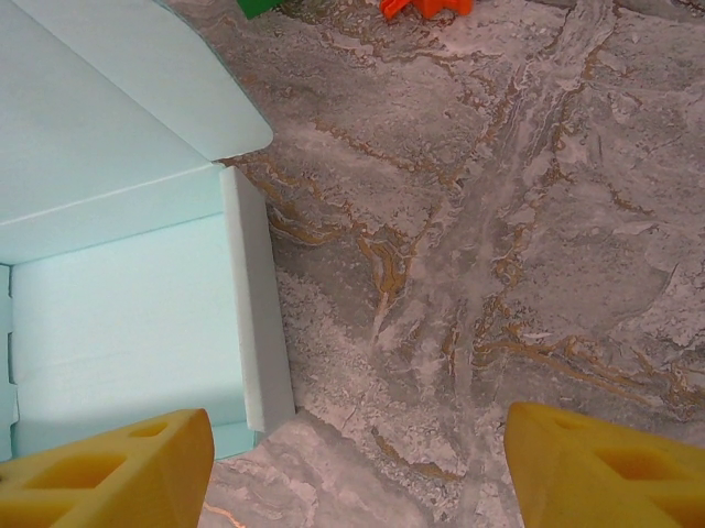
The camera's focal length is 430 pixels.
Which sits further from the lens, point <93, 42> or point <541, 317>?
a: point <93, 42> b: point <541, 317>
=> b
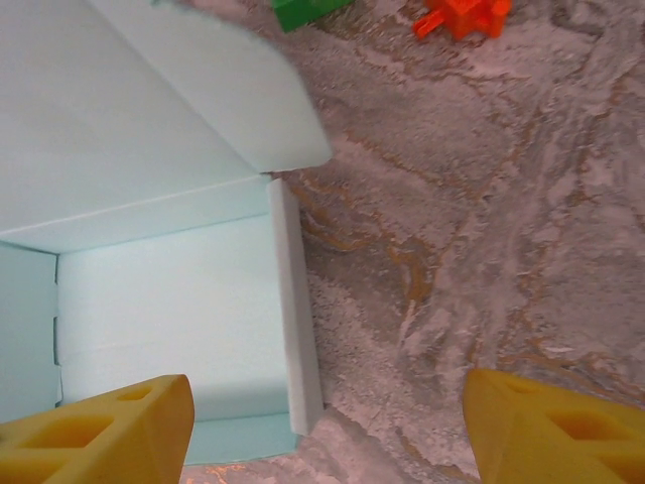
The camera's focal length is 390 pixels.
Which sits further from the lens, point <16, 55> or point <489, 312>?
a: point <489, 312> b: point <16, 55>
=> a
